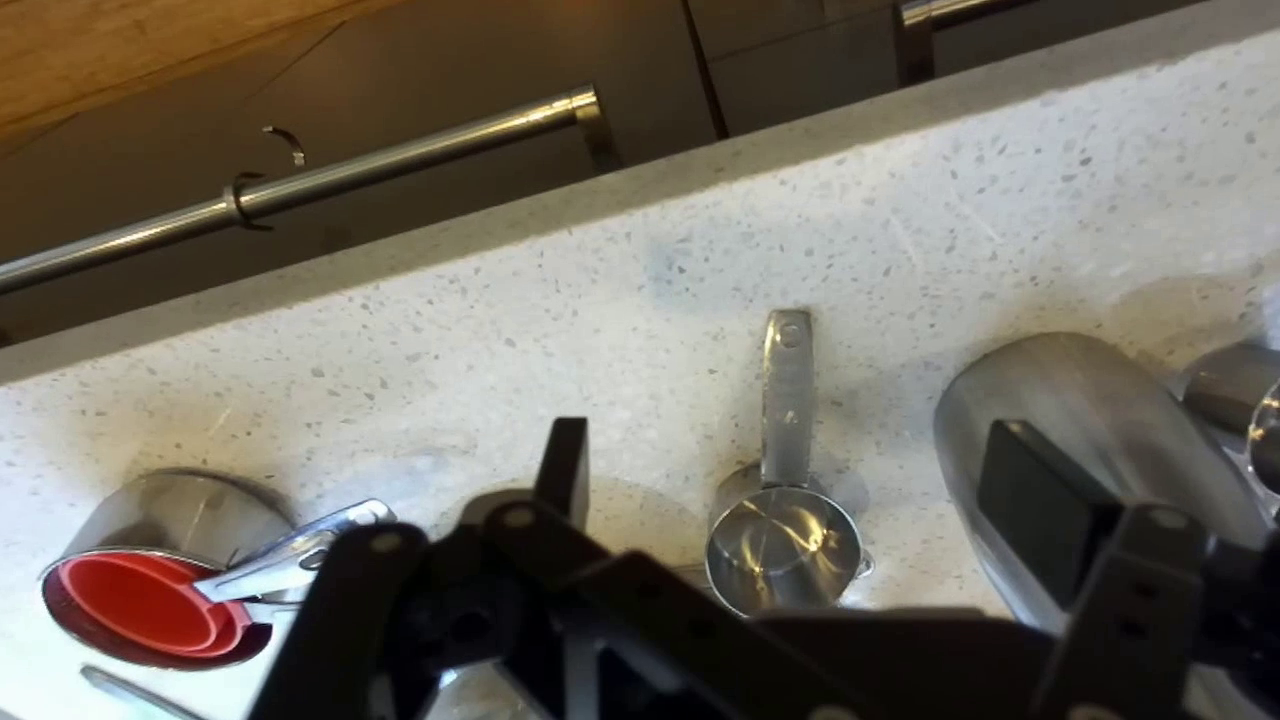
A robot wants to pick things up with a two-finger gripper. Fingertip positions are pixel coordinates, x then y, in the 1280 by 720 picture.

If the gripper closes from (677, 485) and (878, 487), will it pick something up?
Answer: Yes

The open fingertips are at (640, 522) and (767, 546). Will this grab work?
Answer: No

